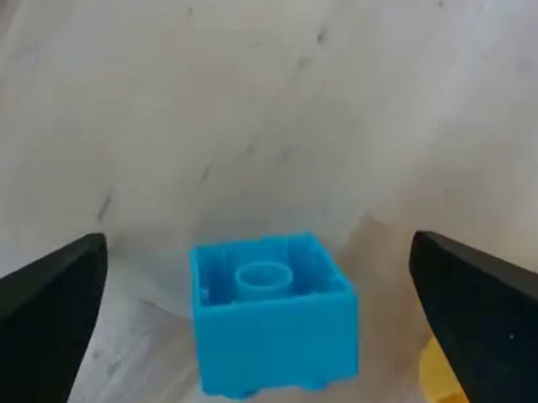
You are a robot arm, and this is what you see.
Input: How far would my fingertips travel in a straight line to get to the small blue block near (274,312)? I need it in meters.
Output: 0.027
